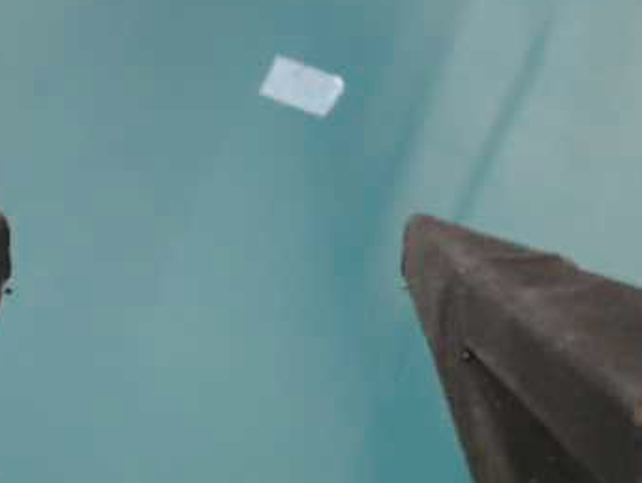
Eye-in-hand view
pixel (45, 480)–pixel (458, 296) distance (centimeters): 26.2
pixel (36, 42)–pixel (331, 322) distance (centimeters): 14.0
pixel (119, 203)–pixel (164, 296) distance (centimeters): 3.5
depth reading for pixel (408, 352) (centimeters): 42.3
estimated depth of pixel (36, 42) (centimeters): 41.4
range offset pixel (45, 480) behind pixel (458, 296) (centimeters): 23.4
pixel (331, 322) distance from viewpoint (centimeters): 41.7
